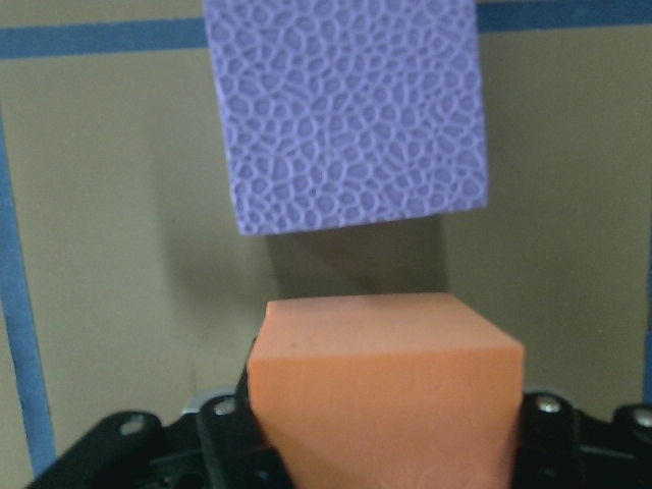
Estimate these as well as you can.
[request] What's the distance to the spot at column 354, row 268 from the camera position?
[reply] 176 millimeters
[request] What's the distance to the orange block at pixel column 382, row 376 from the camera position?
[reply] 106 millimeters
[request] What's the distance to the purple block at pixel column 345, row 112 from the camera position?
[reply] 104 millimeters
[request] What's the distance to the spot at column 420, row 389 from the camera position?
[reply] 107 millimeters
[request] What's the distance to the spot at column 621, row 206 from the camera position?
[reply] 178 millimeters
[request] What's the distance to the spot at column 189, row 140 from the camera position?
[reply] 166 millimeters
